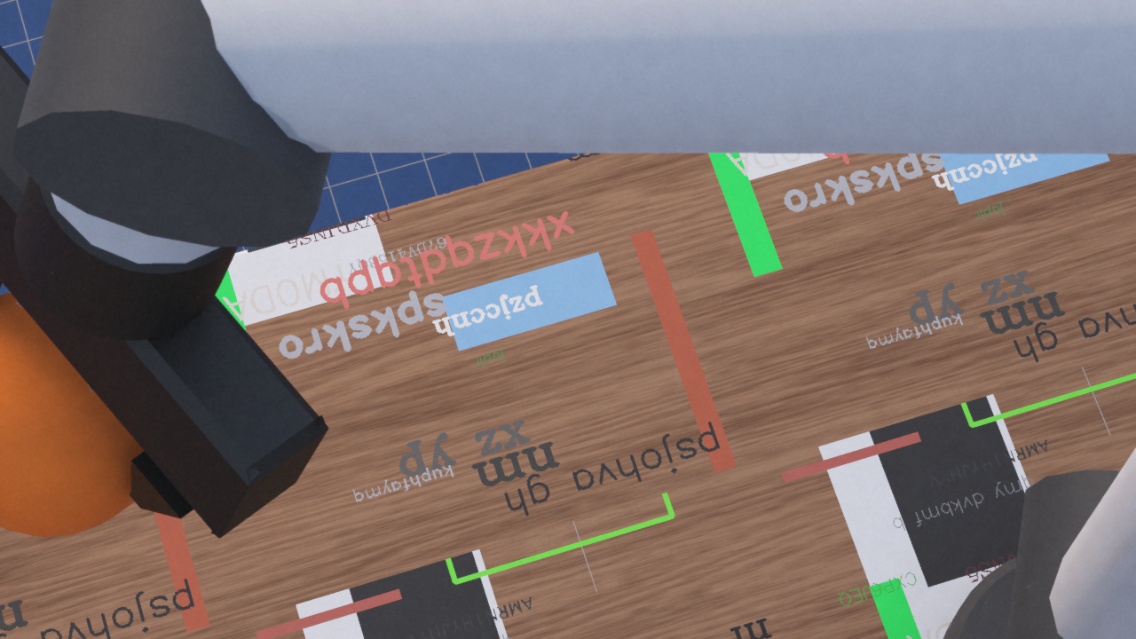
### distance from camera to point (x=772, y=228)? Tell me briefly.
I'd say 104.9 cm.

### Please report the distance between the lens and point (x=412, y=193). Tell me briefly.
Maybe 186.2 cm.

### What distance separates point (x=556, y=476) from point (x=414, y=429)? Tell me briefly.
That's roughly 5.6 cm.

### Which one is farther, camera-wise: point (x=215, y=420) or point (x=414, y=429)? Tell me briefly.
The farther one is point (x=414, y=429).

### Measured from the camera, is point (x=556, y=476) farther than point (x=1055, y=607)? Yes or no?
yes

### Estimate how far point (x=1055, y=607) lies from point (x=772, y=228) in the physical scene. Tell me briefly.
My estimate is 24.0 cm.

